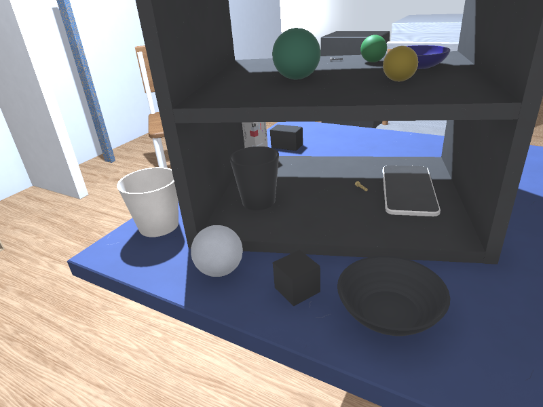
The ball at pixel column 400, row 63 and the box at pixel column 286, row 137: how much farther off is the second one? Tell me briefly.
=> That's about 0.382 m.
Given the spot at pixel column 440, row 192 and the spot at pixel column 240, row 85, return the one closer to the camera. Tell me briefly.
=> Should be the spot at pixel column 240, row 85.
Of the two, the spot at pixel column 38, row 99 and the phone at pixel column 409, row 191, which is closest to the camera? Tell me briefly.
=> the phone at pixel column 409, row 191
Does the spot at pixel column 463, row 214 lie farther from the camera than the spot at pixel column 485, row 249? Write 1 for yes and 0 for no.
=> 1
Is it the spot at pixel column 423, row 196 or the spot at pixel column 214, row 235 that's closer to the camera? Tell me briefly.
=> Should be the spot at pixel column 214, row 235.
